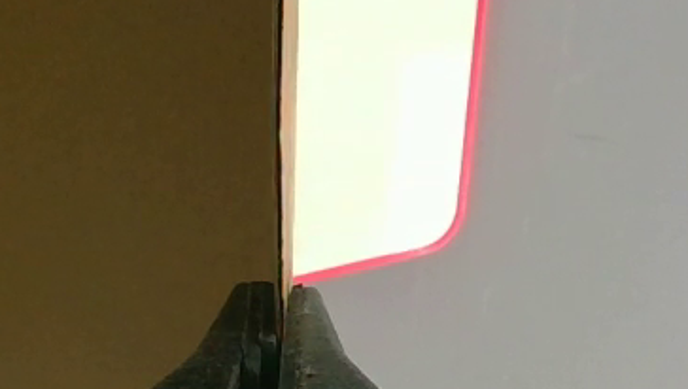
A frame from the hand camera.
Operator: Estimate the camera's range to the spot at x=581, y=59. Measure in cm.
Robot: about 46.8 cm
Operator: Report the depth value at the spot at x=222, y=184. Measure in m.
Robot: about 0.162 m
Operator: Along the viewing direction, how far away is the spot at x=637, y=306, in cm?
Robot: about 50.3 cm
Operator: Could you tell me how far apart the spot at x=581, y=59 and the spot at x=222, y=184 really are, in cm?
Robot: about 35.2 cm
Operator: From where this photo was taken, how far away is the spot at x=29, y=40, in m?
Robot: about 0.157 m
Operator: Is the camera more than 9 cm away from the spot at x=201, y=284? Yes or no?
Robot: yes
